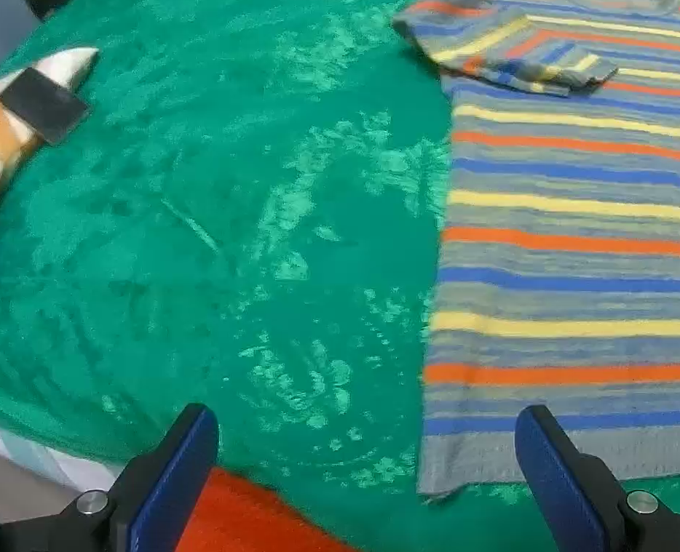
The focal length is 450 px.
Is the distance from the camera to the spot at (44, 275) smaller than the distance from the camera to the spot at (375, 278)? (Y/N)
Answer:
N
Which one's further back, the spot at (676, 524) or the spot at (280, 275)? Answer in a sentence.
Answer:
I'd go with the spot at (280, 275).
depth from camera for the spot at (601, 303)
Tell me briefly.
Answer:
Roughly 8.3 in from the viewpoint.
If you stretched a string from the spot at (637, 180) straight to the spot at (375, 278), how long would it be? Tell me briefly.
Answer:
Roughly 7.2 in.
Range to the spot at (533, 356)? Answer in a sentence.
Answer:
It's about 8.2 in away.
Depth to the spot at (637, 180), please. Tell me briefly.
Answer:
Estimated at 9.4 in.
